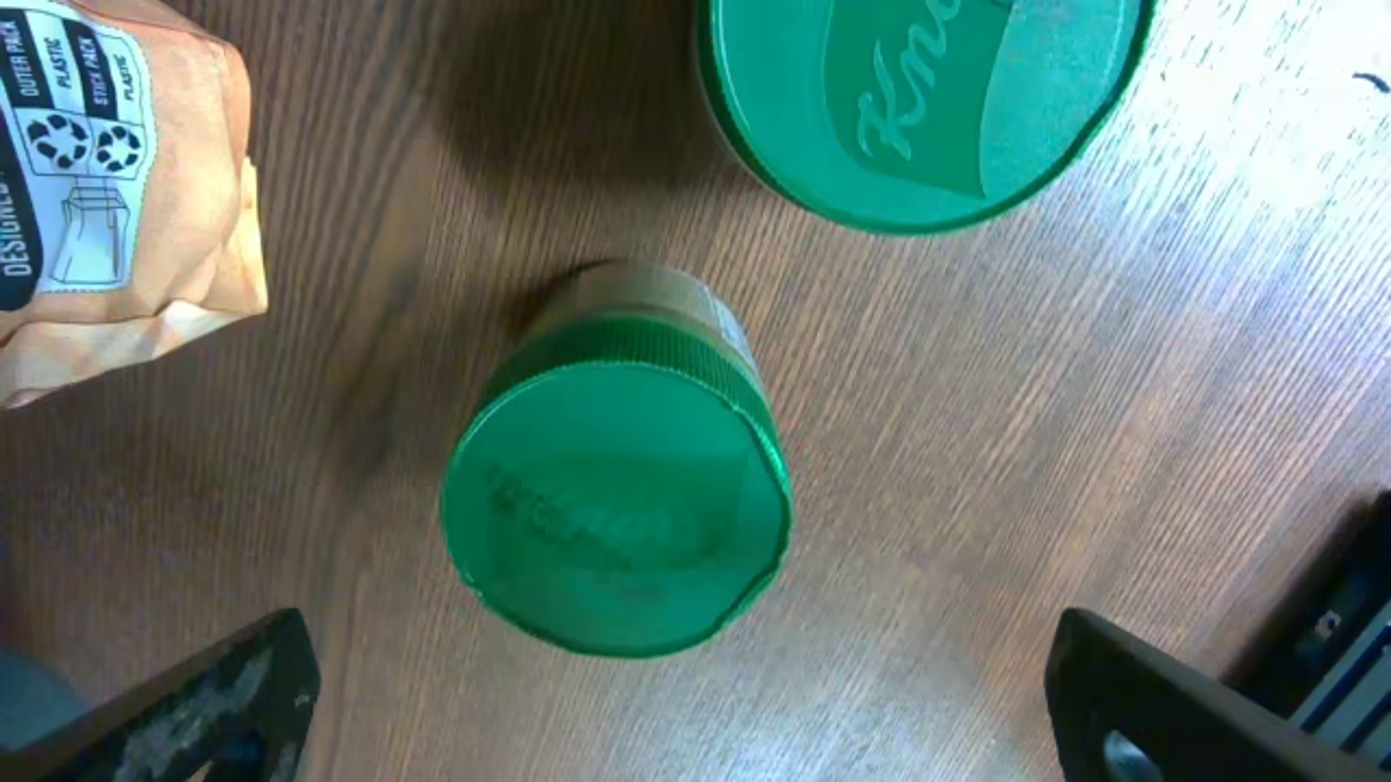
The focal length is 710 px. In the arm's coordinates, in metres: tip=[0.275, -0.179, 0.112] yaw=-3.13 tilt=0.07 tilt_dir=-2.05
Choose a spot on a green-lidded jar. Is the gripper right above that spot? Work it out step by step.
Green-lidded jar: at (616, 502)
Where the gripper would land: (683, 500)
Error right in the picture ≈ -0.013 m
Error up in the picture ≈ 0.000 m
Picture right, in the arm's axes = (cos(yaw), sin(yaw)) = (cos(-3.13), sin(-3.13)) = (-1.000, -0.012)
Picture up, in the arm's axes = (-sin(yaw), cos(yaw)) = (0.012, -1.000)
Move = error right × picture right + error up × picture up = -0.013 × (-1.000, -0.012) + 0.000 × (0.012, -1.000) = (0.013, 0.000) m
Goal = tip + move = (0.275, -0.179) + (0.013, 0.000) = (0.288, -0.179) m
Length of the move = √(0.013² + 0.000²) = 0.013 m
Lined up (within 0.02 m)? 0.013 < 0.02, so yes
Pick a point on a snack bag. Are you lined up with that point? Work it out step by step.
Snack bag: at (133, 272)
Where the gripper would land: (683, 500)
Error right in the picture ≈ -0.121 m
Error up in the picture ≈ 0.035 m
Picture right, in the arm's axes = (cos(yaw), sin(yaw)) = (cos(-3.13), sin(-3.13)) = (-1.000, -0.012)
Picture up, in the arm's axes = (-sin(yaw), cos(yaw)) = (0.012, -1.000)
Move = error right × picture right + error up × picture up = -0.121 × (-1.000, -0.012) + 0.035 × (0.012, -1.000) = (0.121, -0.034) m
Goal = tip + move = (0.275, -0.179) + (0.121, -0.034) = (0.396, -0.213) m
Length of the move = √(0.121² + (-0.034)²) = 0.126 m
Lined up (within 0.02 m)? 0.126 ≥ 0.02, so no
